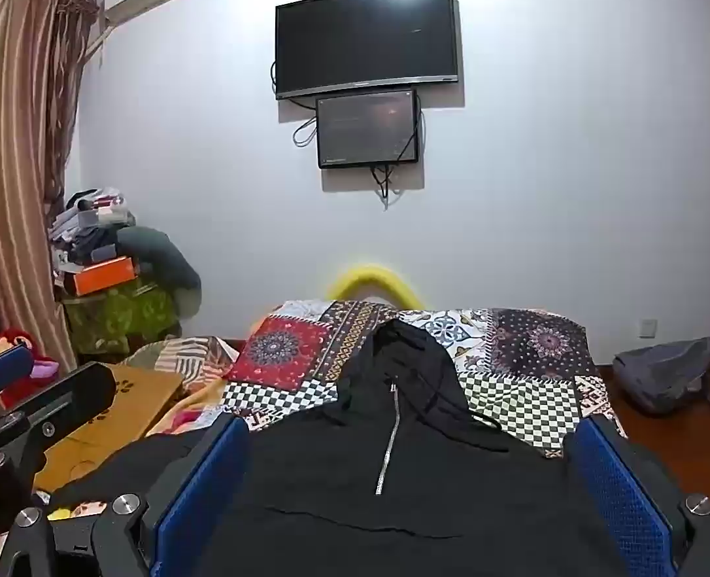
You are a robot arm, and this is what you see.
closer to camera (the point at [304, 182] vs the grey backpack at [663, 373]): grey backpack at [663, 373]
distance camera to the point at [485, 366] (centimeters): 76.0
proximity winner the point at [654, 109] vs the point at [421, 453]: point at [421, 453]
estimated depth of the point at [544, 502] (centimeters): 38.7
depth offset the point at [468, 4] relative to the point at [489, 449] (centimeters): 75.0
